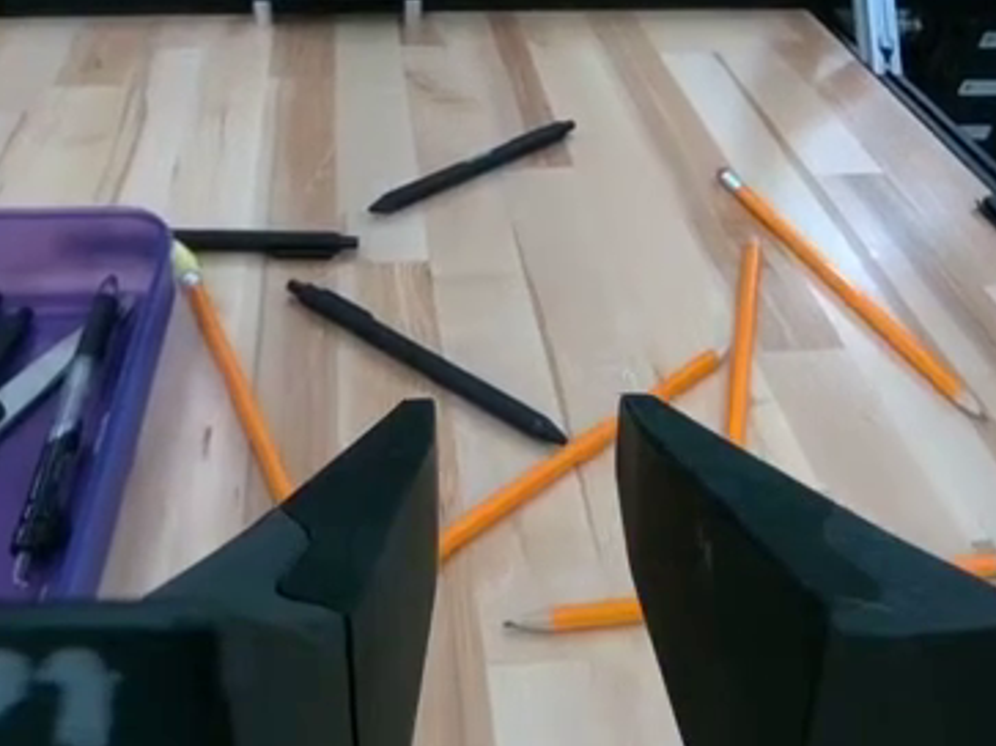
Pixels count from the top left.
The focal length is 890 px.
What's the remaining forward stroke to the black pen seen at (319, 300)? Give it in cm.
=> 26.6 cm
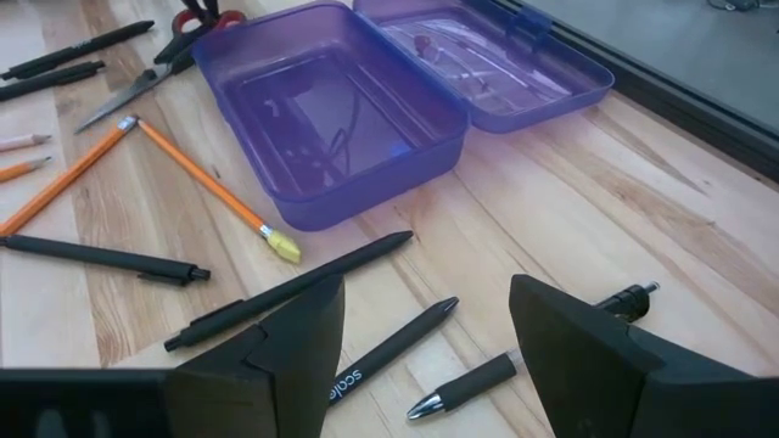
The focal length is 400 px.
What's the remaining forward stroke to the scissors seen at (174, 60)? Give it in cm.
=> 29.2 cm
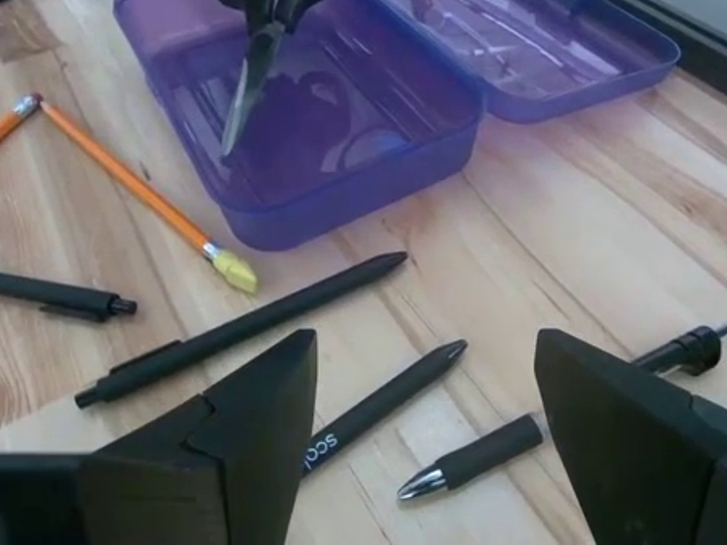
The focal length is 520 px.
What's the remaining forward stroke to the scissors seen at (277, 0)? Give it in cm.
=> 22.8 cm
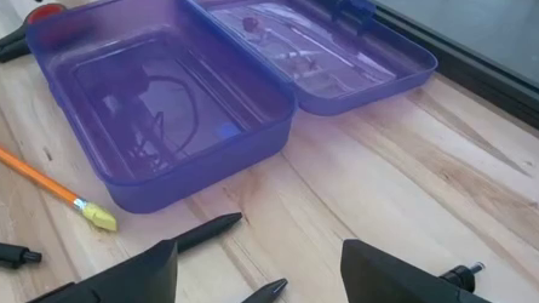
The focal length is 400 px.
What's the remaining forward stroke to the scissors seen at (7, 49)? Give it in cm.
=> 28.8 cm
